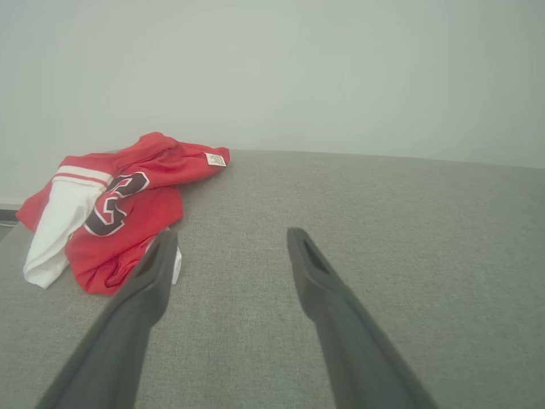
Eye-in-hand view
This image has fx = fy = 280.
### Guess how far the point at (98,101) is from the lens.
The depth is 633 mm.

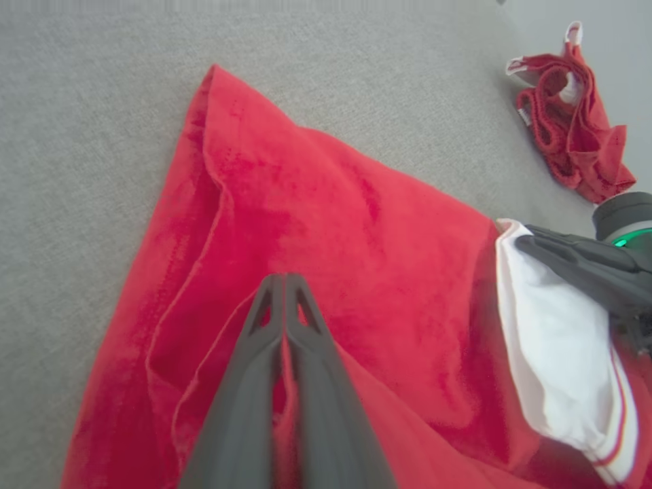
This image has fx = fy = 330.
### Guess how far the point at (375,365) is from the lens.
The depth is 138 mm.

